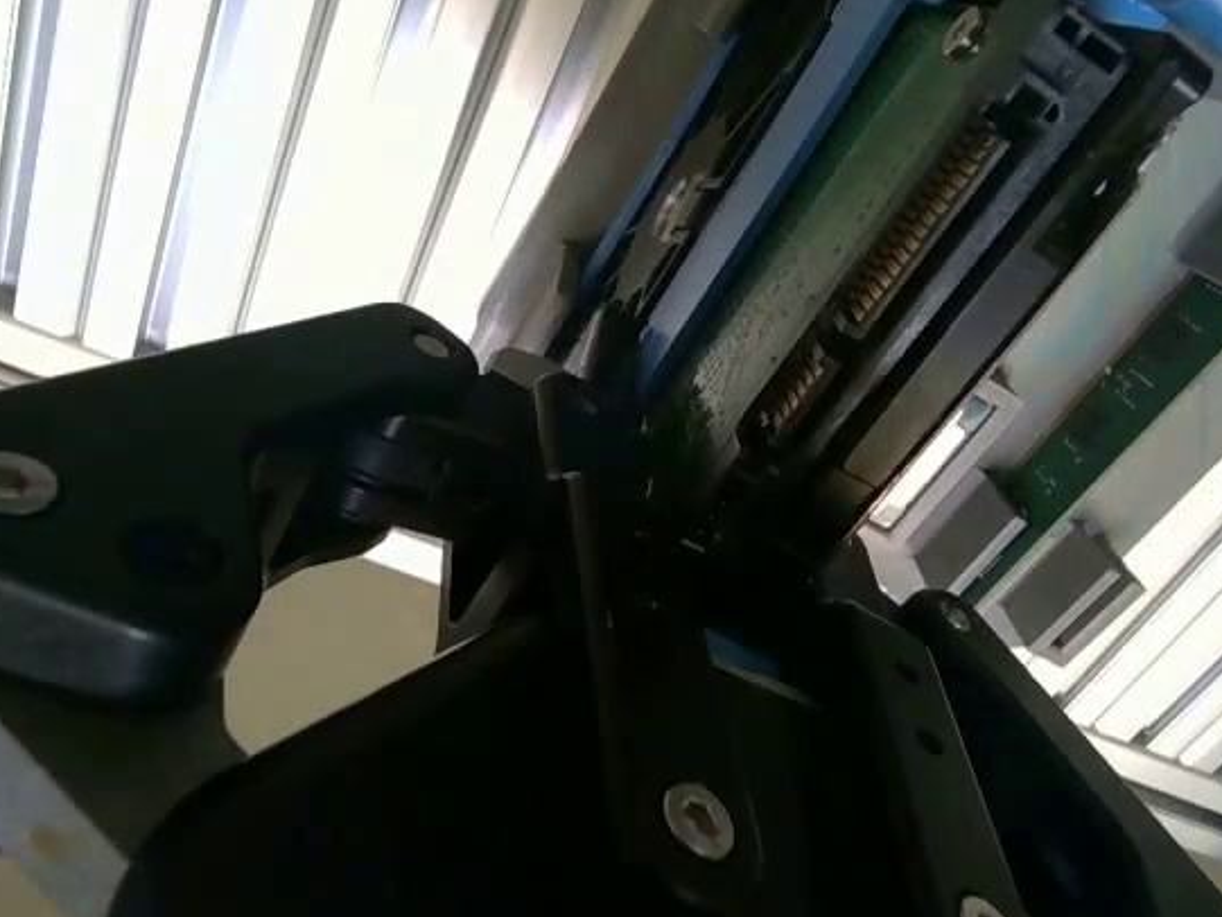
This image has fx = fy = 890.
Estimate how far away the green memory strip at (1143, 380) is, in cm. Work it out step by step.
Real size: about 1.8 cm
Endpoints: (1120, 357), (1167, 405)
Size in pixels = sqrt((1167 - 1120)^2 + (405 - 357)^2) = 67 px
Distance from the camera = focal length * real size / size in pixels = 890 * 1.8 / 67 = 23.9 cm
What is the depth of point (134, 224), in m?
0.23
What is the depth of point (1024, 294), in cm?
9.2
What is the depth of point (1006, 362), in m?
0.24
